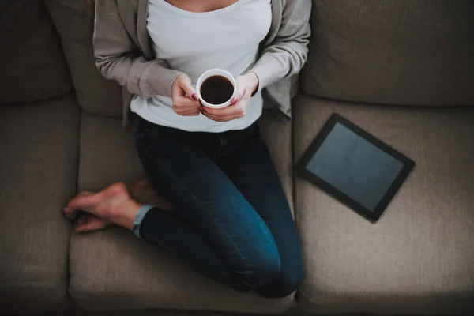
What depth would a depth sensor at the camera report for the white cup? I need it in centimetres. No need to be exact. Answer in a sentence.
The white cup is at a depth of 131 centimetres.
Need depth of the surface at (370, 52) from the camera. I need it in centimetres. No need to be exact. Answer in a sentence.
The estimated depth of the surface at (370, 52) from the camera is 160 centimetres.
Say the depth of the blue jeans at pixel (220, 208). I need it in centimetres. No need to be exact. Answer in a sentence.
Seen from the camera, the blue jeans at pixel (220, 208) lie at a depth of 150 centimetres.
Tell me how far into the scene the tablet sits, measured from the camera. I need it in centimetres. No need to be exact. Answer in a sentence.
The scene depth at the tablet is 167 centimetres.
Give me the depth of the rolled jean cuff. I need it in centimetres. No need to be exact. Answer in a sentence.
The range from the camera to the rolled jean cuff is 154 centimetres.
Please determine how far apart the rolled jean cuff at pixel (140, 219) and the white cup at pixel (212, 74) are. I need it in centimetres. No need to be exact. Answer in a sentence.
The Euclidean distance from the rolled jean cuff at pixel (140, 219) to the white cup at pixel (212, 74) measures 43 centimetres.
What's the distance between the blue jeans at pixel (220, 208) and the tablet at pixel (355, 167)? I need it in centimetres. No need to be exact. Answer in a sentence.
The segment joining the blue jeans at pixel (220, 208) and the tablet at pixel (355, 167) has a length of 39 centimetres.
